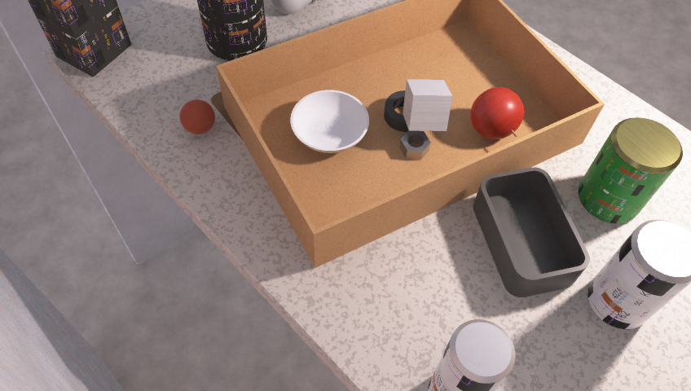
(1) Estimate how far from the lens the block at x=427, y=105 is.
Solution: 28.3 in
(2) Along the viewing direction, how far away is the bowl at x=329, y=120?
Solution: 30.9 in
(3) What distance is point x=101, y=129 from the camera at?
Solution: 46.3 in
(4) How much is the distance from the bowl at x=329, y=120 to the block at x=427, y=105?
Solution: 5.2 in
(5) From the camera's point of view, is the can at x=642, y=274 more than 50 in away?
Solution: no
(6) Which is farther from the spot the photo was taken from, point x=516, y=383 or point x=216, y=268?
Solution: point x=216, y=268
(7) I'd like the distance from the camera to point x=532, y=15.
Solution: 83.6 in
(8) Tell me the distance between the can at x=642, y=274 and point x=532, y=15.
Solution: 68.8 in
